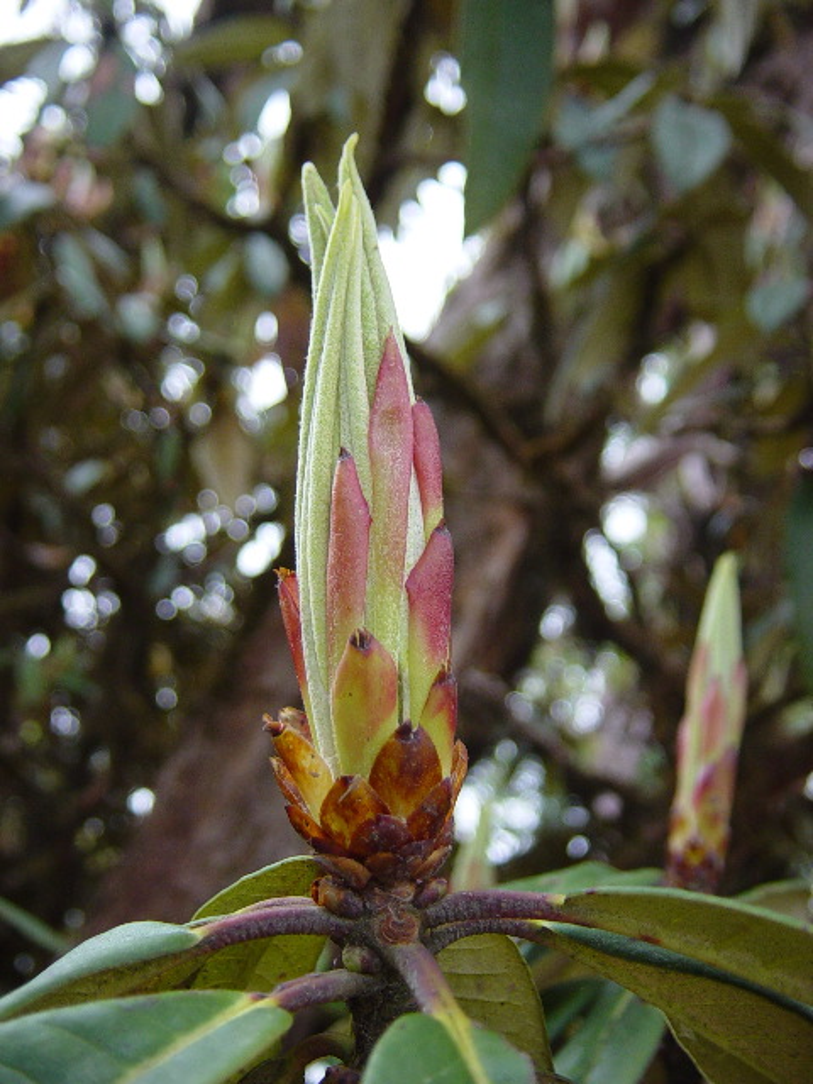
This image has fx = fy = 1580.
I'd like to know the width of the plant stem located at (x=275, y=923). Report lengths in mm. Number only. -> 4
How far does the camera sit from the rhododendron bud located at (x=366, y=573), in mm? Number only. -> 173
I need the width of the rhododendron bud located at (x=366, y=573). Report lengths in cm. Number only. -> 1.9
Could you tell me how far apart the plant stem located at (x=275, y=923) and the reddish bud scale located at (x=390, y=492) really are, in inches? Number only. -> 1.9
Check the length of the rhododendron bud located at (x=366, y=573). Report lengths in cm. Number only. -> 8.2
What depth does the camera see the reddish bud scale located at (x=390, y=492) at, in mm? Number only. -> 176
